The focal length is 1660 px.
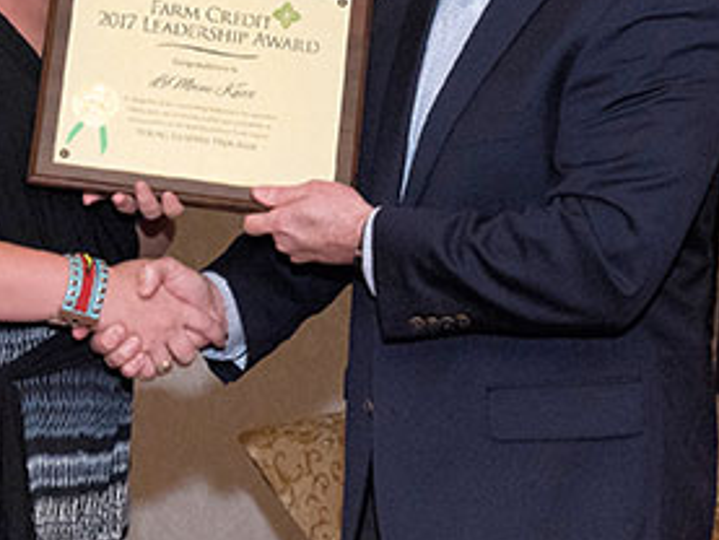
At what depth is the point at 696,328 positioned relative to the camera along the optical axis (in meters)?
2.05

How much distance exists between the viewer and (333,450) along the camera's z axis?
3.44m

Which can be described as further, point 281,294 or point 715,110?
point 281,294

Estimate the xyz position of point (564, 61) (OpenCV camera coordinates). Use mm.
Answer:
(237, -244, 1958)

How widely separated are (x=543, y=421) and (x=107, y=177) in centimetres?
62

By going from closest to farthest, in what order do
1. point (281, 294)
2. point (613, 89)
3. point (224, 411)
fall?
point (613, 89)
point (281, 294)
point (224, 411)

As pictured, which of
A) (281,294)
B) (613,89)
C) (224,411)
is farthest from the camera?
(224,411)

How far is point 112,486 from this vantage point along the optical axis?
2208 mm

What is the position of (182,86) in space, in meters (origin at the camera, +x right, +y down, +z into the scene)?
(-0.23, -0.24, 2.16)

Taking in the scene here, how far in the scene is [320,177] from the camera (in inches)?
85.5

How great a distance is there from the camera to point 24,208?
212 cm

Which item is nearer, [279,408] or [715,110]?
[715,110]

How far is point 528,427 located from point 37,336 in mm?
627

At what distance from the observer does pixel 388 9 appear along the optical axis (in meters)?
2.30

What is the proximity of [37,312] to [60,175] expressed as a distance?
179 mm

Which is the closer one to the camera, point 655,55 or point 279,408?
point 655,55

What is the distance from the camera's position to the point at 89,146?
2101 millimetres

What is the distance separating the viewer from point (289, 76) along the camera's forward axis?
218 centimetres

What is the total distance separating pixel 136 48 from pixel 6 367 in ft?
1.46

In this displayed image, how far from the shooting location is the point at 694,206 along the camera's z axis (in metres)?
1.97

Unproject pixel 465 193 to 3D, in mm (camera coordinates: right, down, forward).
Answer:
(126, -92, 2000)

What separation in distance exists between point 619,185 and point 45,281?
0.70m

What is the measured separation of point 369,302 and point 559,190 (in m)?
0.34
